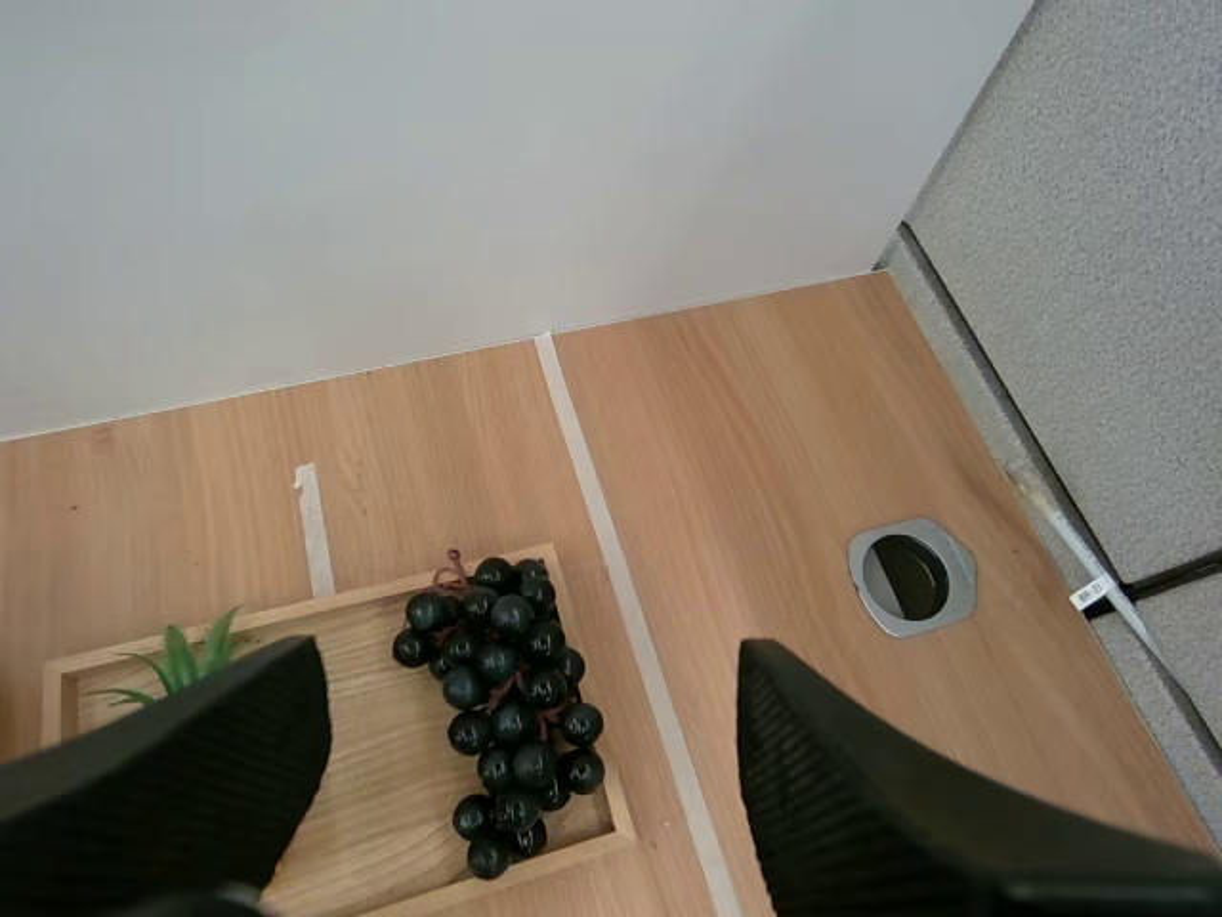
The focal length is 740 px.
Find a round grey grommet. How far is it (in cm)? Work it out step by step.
Pixel: (909, 568)
Edge pixels: (899, 525), (930, 629)
Apparent size = sqrt((930 - 899)^2 + (629 - 525)^2) = 109 px
Actual size: about 6.7 cm
Depth = focal length * actual size / apparent size = 740 * 6.7 / 109 = 45.5 cm
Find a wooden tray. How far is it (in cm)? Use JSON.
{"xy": [375, 849], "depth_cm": 36.1}
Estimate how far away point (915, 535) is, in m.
0.475
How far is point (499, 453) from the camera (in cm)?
47.2
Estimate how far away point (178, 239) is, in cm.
34.8
